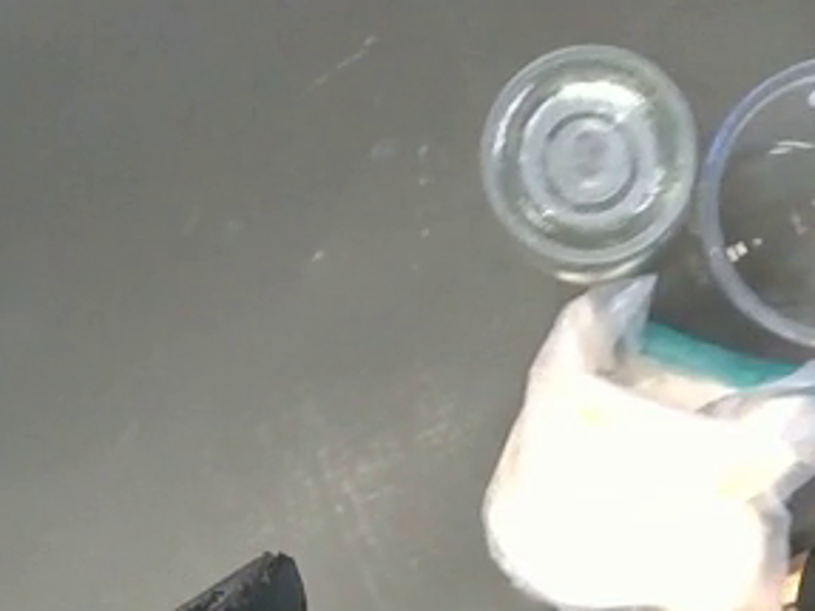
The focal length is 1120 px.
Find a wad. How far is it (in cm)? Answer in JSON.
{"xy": [634, 493], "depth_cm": 25.4}
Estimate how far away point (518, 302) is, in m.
0.290
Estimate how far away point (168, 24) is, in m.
0.282
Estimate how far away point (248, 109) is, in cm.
28.4
